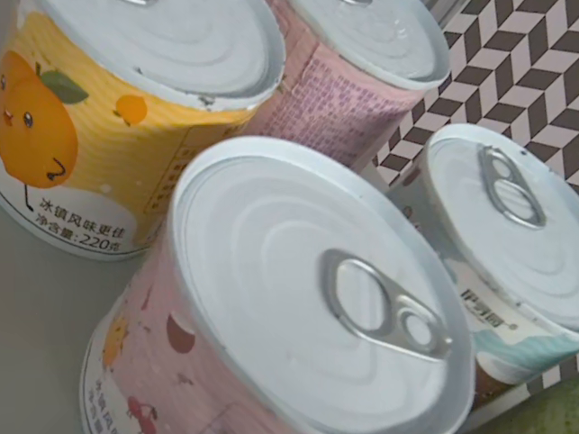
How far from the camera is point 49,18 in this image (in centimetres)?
13.3

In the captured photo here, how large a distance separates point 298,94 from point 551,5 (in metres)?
0.52

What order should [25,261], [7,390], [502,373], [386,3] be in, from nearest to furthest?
1. [7,390]
2. [25,261]
3. [502,373]
4. [386,3]

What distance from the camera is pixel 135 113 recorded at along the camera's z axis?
0.463 ft

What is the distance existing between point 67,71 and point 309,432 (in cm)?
9.1

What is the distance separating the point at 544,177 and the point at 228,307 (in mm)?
152

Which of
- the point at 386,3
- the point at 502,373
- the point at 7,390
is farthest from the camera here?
the point at 386,3

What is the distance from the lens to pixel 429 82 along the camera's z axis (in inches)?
8.77

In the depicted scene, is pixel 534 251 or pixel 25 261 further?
pixel 534 251

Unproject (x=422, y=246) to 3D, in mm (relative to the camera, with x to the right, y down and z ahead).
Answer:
(31, 8, 159)

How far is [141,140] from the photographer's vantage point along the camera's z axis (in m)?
0.15

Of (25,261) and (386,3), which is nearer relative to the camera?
(25,261)

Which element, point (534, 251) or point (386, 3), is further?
point (386, 3)

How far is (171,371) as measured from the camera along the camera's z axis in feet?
0.36

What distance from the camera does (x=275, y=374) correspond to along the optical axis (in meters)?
0.11

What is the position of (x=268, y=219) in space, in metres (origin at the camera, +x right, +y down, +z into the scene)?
(-0.005, 0.001, 0.133)

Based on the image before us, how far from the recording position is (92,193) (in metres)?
0.16

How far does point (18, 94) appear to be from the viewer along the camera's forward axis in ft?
0.47

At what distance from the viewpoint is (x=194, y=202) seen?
121mm

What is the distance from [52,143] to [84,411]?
0.06 meters

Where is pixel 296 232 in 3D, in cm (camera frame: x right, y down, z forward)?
(0.1, 0.4, 13.6)

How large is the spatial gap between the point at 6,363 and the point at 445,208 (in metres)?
0.12

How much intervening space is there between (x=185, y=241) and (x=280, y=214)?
0.097 ft
